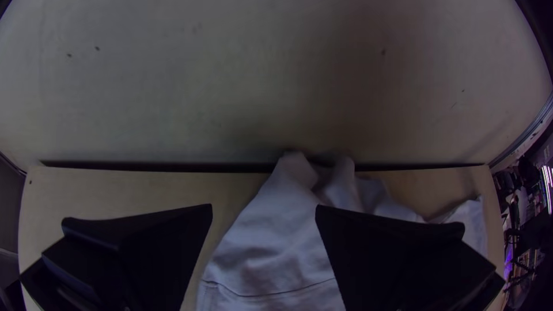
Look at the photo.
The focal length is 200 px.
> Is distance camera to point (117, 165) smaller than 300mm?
yes
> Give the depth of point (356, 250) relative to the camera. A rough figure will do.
67mm
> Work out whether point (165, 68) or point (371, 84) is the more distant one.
point (371, 84)
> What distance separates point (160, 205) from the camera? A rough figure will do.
180mm
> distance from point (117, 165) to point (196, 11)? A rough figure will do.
203mm
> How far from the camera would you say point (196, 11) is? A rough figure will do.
80mm
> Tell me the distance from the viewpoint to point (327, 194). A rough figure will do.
193mm
